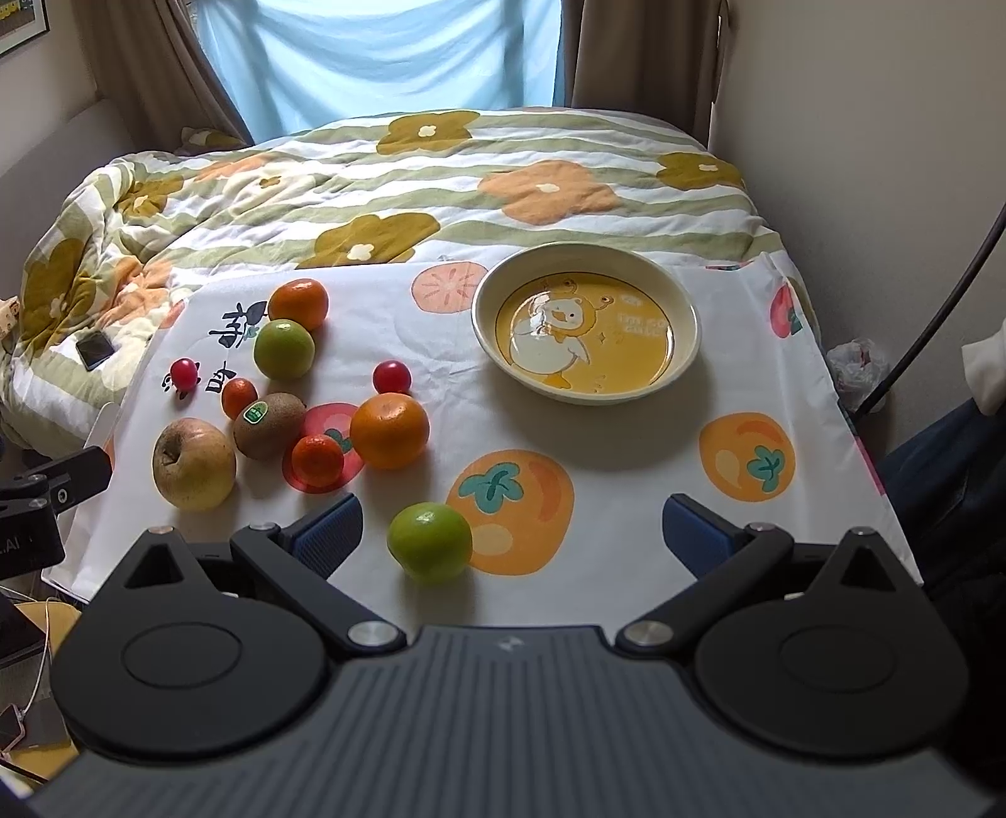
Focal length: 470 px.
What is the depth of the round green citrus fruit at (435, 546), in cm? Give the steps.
Real size ≈ 5.4 cm
Endpoints: (405, 507), (458, 575)
Apparent size = √((458 - 405)² + (575 - 507)²) = 86 px
Depth = focal length × real size / apparent size = 470 × 5.4 / 86 = 29.5 cm
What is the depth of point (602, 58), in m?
1.225
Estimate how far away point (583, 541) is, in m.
0.310
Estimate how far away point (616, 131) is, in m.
1.146
